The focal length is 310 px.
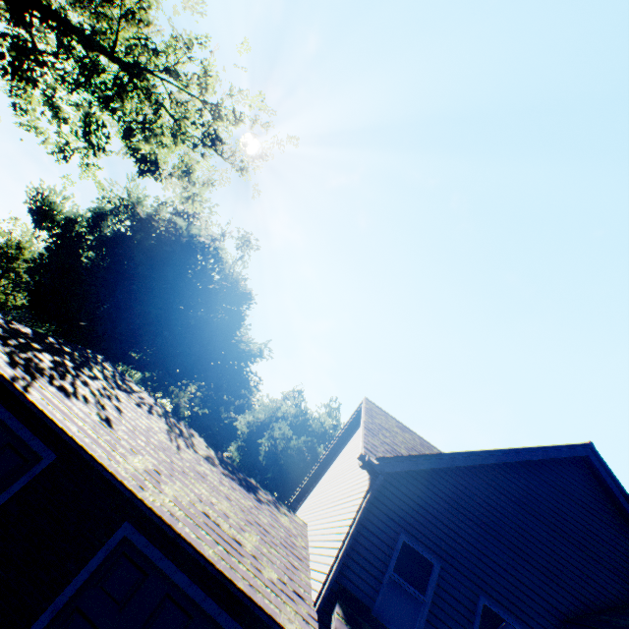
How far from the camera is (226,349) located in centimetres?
3803

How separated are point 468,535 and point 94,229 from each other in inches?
1392

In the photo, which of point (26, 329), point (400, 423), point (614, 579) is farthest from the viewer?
point (400, 423)

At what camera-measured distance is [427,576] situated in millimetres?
14609

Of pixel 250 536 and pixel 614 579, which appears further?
pixel 614 579

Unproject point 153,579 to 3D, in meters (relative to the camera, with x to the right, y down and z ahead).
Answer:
(-3.00, 4.94, 5.87)

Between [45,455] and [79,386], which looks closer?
[45,455]

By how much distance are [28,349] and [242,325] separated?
31.1m

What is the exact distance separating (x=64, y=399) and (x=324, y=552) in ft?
22.5

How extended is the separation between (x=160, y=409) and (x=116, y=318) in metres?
23.5

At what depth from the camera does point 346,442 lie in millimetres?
14500

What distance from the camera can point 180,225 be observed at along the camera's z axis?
3244 cm

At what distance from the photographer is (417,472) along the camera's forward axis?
26.5 feet

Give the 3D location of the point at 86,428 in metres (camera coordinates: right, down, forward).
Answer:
(-4.55, 2.29, 6.29)

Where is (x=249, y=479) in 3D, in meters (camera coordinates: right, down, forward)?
(-2.36, 5.93, 11.34)

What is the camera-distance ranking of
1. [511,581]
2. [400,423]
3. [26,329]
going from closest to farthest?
[511,581], [26,329], [400,423]

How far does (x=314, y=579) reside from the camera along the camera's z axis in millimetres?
6988

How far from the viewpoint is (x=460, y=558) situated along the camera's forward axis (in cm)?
720

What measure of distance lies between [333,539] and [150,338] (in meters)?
36.2

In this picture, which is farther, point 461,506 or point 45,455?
point 461,506

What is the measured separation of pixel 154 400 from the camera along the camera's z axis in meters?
12.2

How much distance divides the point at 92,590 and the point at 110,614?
52 centimetres

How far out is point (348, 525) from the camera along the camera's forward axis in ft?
23.5
